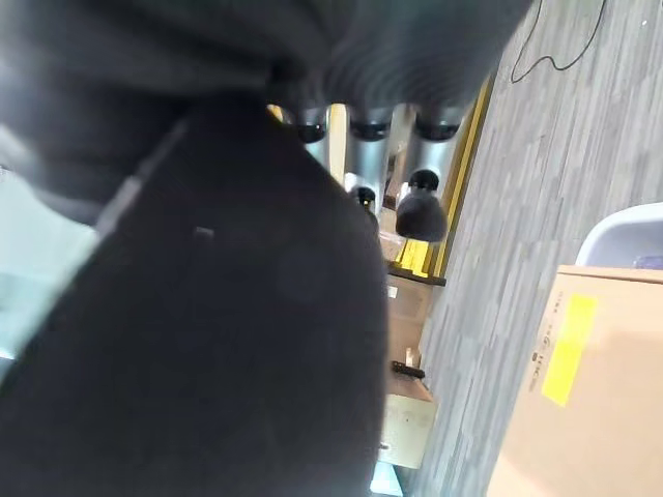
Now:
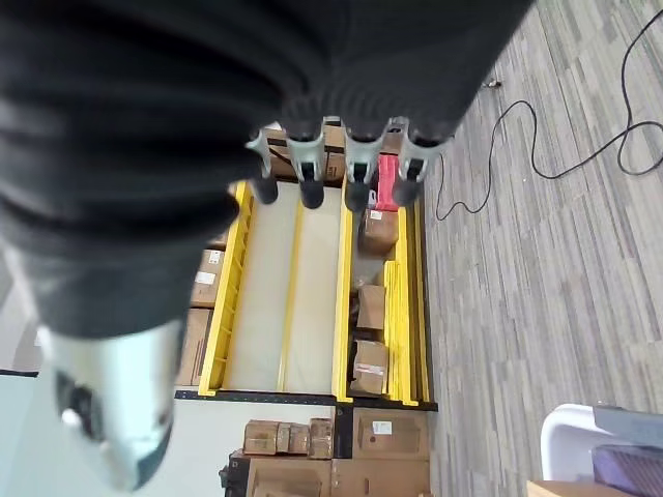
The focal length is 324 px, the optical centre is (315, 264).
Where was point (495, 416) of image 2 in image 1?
[503, 293]
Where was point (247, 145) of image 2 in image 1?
on the gripper
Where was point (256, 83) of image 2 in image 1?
on the gripper
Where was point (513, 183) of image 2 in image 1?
[626, 29]
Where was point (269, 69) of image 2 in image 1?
on the gripper
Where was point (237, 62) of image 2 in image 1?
on the gripper
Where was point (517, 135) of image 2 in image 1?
out of view
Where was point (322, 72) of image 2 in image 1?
on the gripper
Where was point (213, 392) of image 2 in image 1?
hidden
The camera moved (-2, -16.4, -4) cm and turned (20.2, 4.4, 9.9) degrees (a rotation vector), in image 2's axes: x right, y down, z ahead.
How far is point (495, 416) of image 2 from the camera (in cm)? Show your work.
In image 1: (503, 293)
Lens distortion: small
Without the rotation = (503, 293) rotated by (-20.2, -4.4, -9.9) degrees = (497, 379)
Disparity in y = 379 - 416 = -37 px
Pixels from centre = 379 - 264 = 115 px
Depth = (focal length × move down - pixels from centre × move ahead) / disparity = (324 × (-16.4) - 115 × (-4)) / (-37) = (-5313.6 - (-460)) / (-37) = -4853.6 / (-37) = 131.2 cm
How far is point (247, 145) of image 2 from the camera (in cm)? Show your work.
In image 1: it moves with the camera, so can't triangulate
Depth ≈ 7.5 cm
